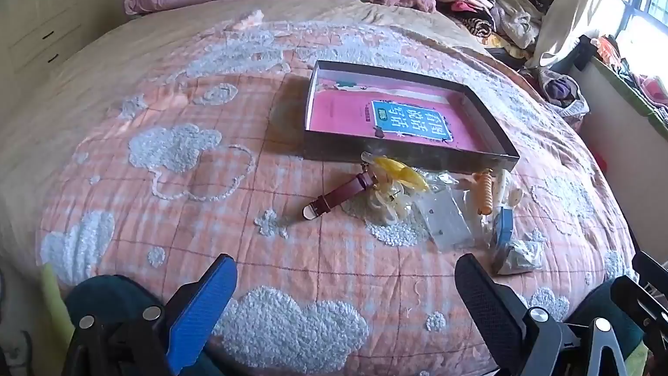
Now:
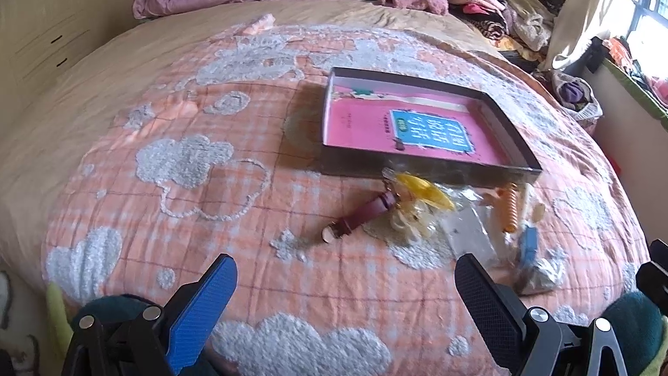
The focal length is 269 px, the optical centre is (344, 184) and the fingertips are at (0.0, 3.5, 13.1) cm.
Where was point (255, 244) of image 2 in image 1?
[240, 222]
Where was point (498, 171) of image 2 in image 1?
[475, 158]
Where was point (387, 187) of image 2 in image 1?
[364, 169]
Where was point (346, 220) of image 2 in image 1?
[325, 199]
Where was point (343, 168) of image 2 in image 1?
[324, 153]
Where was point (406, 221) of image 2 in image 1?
[383, 201]
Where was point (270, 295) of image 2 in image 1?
[253, 269]
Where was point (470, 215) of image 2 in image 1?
[445, 196]
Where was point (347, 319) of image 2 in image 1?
[326, 292]
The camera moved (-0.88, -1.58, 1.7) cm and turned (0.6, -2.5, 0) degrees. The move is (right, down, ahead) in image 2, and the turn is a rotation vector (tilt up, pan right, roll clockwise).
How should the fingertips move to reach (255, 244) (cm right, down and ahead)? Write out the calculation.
Match in image 1: (240, 222)
Lens distortion: small
Without the rotation = (240, 222) rotated by (-0.6, 2.5, 0) degrees = (253, 224)
Shift in y = 224 - 244 = -20 px
Pixels from centre = 224 - 184 = 40 px
Depth = (focal length × move down - pixels from centre × move ahead) / shift = (269 × (-1.58) - 40 × 1.7) / (-20) = (-425.02 - 68) / (-20) = -493.02 / (-20) = 24.7 cm
Right of the camera ≈ -8.6 cm
Down from the camera ≈ 5.8 cm
From the fingertips = (right, down, depth) - fingertips = (-8.6, 5.8, 24.7) - (0.0, 3.5, 13.1) = (-8.6, 2.3, 11.6) cm
Between the fingers? no
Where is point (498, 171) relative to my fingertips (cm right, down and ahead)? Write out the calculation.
Match in image 1: (475, 158)
Lens distortion: too large to triangulate
Estimated depth ≈ 29.3 cm
Right of the camera ≈ 19.1 cm
Down from the camera ≈ -1.5 cm
From the fingertips = (right, down, depth) - fingertips = (19.1, -1.5, 29.3) - (0.0, 3.5, 13.1) = (19.1, -5.0, 16.2) cm
Between the fingers? no
